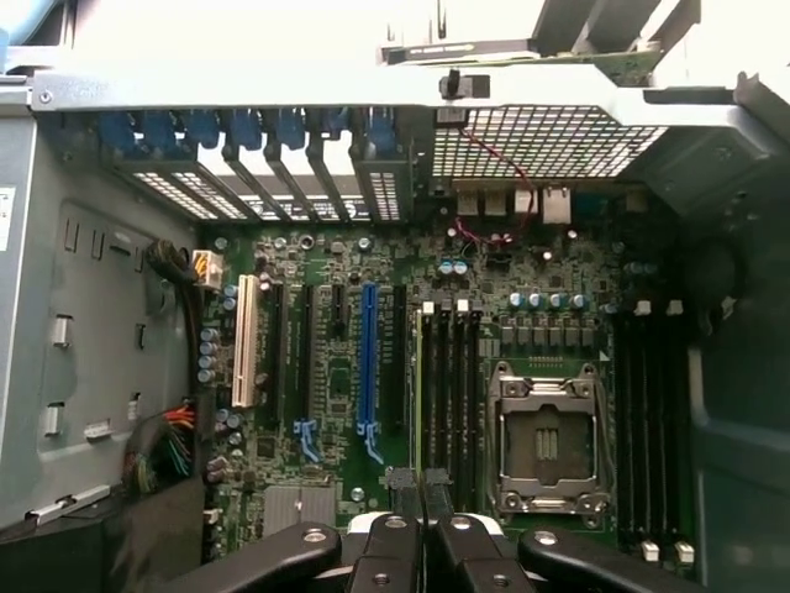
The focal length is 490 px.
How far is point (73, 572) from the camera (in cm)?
19.3
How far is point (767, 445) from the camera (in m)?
0.242
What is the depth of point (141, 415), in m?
0.273
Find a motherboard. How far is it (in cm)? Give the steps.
Pixel: (448, 342)
Endpoints: (200, 380), (616, 368)
Size in the image = √((616 − 200)² + (380 − 368)²) = 416 px
Physical size ≈ 27.1 cm
Distance = focal length × physical size ÷ size in the image = 490 × 27.1 ÷ 416 = 31.9 cm
